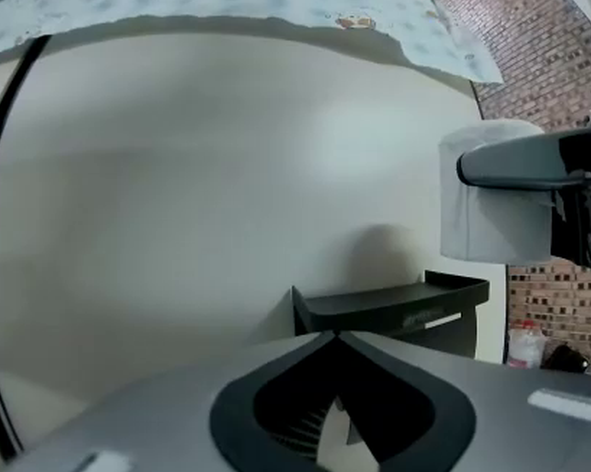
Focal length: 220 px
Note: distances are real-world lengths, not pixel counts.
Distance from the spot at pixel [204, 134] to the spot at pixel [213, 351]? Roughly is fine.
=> 23 cm
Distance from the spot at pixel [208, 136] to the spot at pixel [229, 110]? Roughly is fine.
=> 4 cm
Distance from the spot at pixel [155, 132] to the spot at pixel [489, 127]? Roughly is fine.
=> 31 cm
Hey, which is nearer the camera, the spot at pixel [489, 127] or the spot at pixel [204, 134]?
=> The spot at pixel [489, 127]
